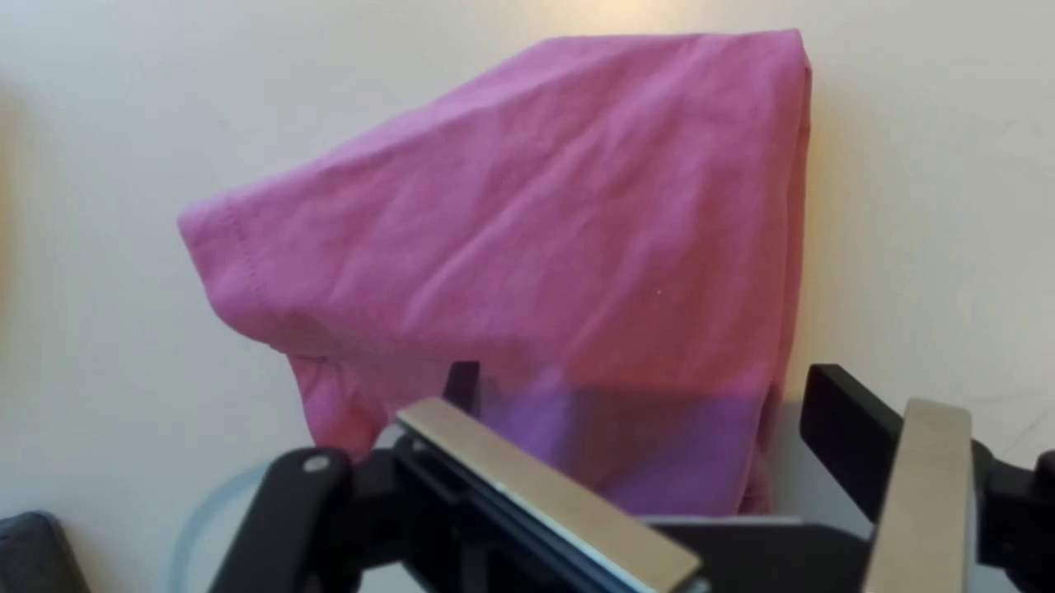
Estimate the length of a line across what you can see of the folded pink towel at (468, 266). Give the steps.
Actual size: about 18.9 cm
Endpoints: (193, 260), (800, 274)
Size in pixels = sqrt((800 - 193)^2 + (274 - 260)^2) = 607 px
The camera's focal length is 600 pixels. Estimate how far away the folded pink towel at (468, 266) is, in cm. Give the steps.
Distance = focal length * actual size / size in pixels = 600 * 18.9 / 607 = 18.7 cm
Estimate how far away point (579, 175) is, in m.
0.175
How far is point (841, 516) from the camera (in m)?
0.224
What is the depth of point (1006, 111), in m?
0.193
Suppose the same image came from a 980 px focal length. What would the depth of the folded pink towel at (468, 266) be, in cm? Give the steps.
Distance = focal length * actual size / size in pixels = 980 * 18.9 / 607 = 30.5 cm
